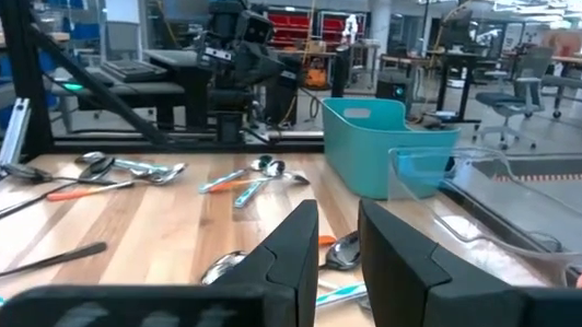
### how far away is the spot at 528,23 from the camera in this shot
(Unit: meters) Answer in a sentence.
In camera coordinates, the spot at 528,23 has a depth of 4.383 m.

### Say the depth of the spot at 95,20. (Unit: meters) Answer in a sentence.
The depth of the spot at 95,20 is 3.739 m.

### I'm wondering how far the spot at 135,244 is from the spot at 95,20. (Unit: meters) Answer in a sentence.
The 3D distance between the spot at 95,20 and the spot at 135,244 comes to 4.141 m.

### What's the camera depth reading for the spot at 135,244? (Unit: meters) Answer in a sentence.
Measured from the camera, the spot at 135,244 is 0.406 m away.

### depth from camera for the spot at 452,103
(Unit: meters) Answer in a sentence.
From the viewpoint of this photo, the spot at 452,103 is 4.010 m away.

